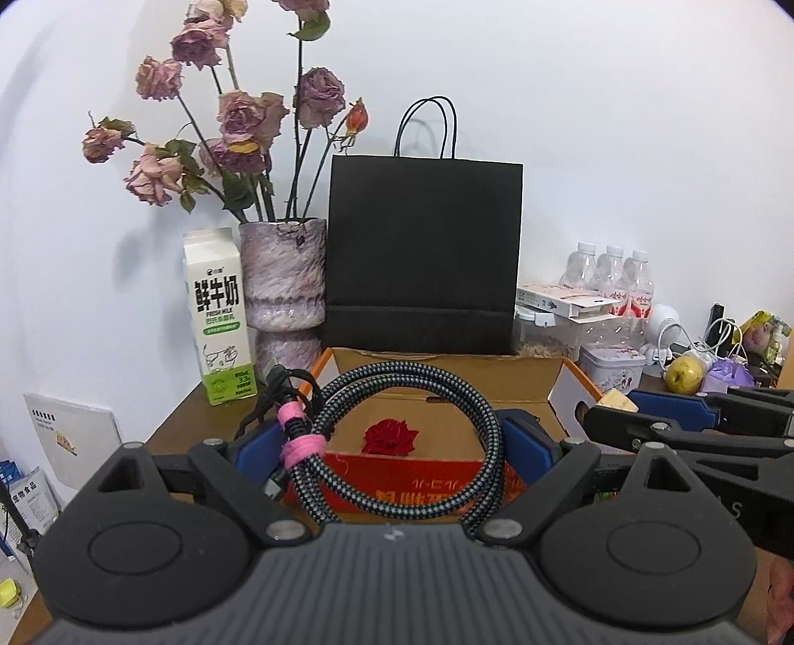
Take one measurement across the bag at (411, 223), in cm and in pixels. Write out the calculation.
Actual span ≈ 24.3 cm
Opposite edges: (328, 219), (519, 229)
Span in the image = √((519 - 328)² + (229 - 219)²) = 191 px
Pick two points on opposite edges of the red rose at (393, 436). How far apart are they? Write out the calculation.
Actual span ≈ 5.2 cm
Opposite edges: (364, 435), (414, 438)
Span in the image = √((414 - 364)² + (438 - 435)²) = 50 px
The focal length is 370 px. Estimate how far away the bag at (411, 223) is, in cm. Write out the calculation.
Distance = focal length × actual span / span in the image = 370 × 24.3 / 191 = 47.1 cm
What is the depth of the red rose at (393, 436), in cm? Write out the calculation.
Distance = focal length × actual span / span in the image = 370 × 5.2 / 50 = 38.5 cm
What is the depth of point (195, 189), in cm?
38.8
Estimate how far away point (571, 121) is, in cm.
50.1
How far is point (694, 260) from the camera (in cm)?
57.1
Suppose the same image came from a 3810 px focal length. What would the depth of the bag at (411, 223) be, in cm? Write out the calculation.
Distance = focal length × actual span / span in the image = 3810 × 24.3 / 191 = 484.7 cm
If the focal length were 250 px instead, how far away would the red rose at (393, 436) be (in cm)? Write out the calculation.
Distance = focal length × actual span / span in the image = 250 × 5.2 / 50 = 26.0 cm
